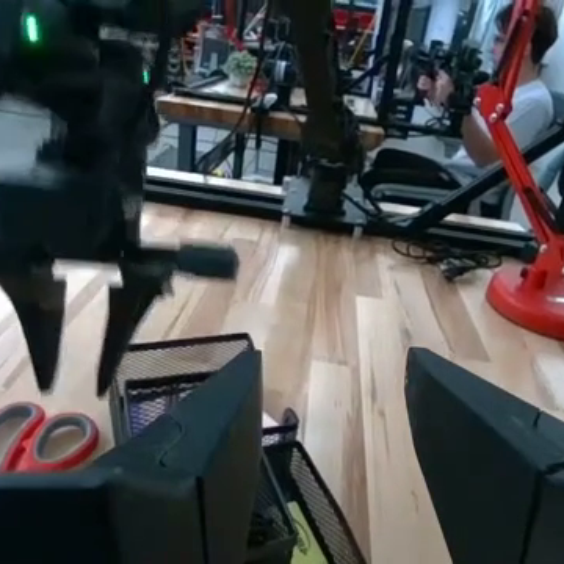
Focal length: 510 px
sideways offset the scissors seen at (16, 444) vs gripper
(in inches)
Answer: 7.6 in left
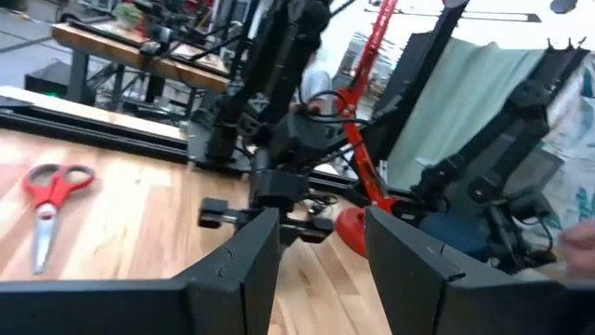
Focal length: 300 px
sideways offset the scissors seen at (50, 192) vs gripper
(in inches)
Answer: 12.5 in left
